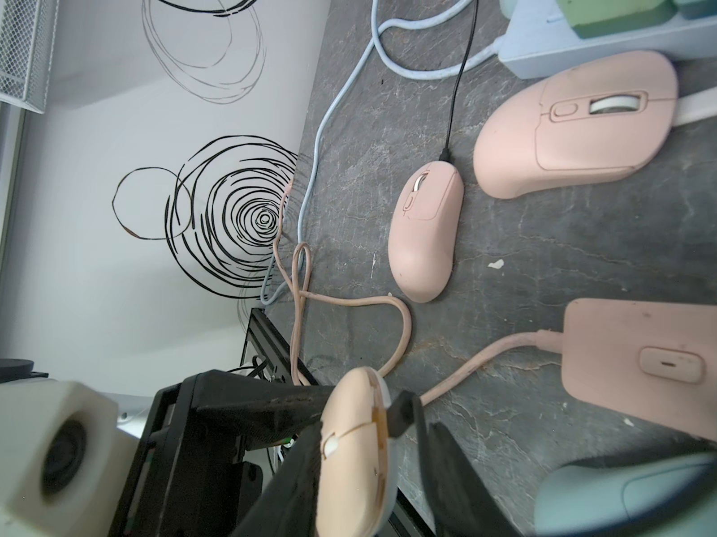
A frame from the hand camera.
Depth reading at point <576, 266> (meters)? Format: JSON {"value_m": 0.16}
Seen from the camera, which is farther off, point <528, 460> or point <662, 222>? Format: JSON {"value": "point <528, 460>"}
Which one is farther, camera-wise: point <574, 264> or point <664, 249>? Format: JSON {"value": "point <574, 264>"}
